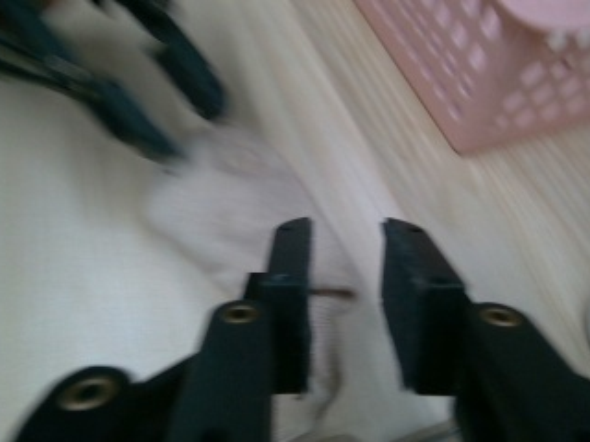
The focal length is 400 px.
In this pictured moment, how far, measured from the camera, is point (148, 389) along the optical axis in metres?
0.063

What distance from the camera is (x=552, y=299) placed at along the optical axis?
168mm

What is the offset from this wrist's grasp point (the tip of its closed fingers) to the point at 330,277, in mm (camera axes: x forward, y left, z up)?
(58, -3, -17)

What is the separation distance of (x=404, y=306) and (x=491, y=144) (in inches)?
6.12

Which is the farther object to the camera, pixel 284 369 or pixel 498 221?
pixel 498 221

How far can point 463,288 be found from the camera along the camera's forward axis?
0.238ft

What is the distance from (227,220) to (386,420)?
10.2cm

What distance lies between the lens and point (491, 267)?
17.6 cm

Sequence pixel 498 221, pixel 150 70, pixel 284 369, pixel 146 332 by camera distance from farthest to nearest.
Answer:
pixel 150 70 > pixel 498 221 > pixel 146 332 > pixel 284 369

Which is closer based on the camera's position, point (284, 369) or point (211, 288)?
point (284, 369)

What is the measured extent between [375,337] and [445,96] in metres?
0.123

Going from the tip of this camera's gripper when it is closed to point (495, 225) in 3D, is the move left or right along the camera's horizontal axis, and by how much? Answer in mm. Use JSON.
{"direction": "right", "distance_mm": 82}

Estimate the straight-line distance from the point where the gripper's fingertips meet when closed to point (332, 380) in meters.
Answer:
0.070

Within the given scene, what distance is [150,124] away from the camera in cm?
16.1

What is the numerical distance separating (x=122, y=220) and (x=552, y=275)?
199 mm

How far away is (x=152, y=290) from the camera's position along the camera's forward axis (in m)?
0.176

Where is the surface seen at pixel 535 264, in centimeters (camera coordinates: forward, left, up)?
(17.6, -10.8, -2.0)

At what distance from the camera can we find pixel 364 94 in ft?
0.756

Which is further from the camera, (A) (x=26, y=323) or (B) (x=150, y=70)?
(B) (x=150, y=70)

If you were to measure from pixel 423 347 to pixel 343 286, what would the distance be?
0.310ft

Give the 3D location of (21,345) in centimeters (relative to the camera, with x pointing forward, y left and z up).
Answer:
(16.6, 11.1, -5.1)

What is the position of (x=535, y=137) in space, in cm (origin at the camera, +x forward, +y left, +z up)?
(21.1, -13.0, 4.5)

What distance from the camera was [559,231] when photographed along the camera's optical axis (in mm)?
184

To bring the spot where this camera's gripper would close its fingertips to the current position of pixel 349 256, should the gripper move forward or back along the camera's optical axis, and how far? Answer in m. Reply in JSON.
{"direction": "forward", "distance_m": 0.068}

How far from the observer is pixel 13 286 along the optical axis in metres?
0.178

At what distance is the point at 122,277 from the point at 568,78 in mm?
214

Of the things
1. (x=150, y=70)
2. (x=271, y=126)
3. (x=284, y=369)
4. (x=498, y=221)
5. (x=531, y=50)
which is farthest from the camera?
(x=150, y=70)
